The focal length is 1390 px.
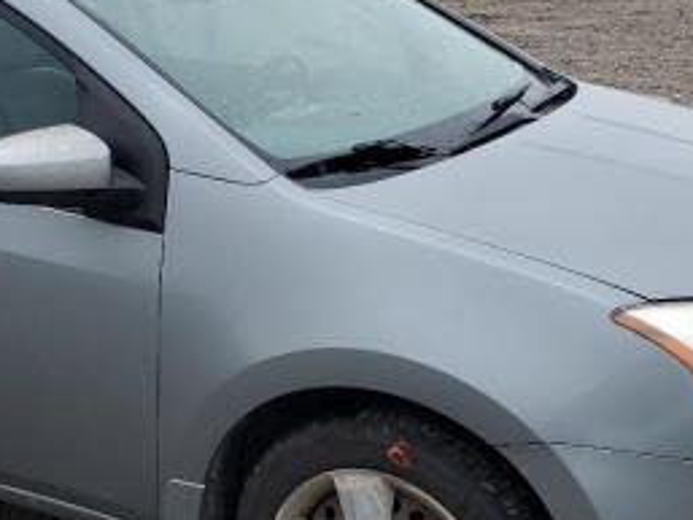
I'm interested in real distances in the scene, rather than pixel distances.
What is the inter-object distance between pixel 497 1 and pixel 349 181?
1765cm

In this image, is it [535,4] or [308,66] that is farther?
[535,4]

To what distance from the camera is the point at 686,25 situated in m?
16.3

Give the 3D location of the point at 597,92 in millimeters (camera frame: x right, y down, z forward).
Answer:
(689, -459, 4003)

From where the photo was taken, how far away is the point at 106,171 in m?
2.82

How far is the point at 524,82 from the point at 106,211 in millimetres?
1456

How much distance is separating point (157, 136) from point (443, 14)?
151 centimetres

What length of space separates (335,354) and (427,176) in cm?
51

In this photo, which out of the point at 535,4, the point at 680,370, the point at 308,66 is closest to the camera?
the point at 680,370

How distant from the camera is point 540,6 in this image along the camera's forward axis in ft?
62.8

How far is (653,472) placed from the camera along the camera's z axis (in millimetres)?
2500

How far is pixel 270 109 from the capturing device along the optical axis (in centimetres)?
312

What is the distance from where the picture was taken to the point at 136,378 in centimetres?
292

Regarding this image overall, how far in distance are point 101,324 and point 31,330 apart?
0.19m

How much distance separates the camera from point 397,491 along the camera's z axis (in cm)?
273

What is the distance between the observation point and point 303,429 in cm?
279

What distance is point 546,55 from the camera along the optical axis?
1377 centimetres

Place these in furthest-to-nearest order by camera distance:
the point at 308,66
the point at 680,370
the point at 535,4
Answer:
the point at 535,4 → the point at 308,66 → the point at 680,370

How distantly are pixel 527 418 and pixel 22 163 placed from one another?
1108 millimetres

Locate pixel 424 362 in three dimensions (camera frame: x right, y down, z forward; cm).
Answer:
(14, 19, 259)

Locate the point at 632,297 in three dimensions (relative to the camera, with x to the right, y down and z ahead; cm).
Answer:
(52, 7, 259)

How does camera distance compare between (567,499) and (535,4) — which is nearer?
(567,499)

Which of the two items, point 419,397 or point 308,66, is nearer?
point 419,397
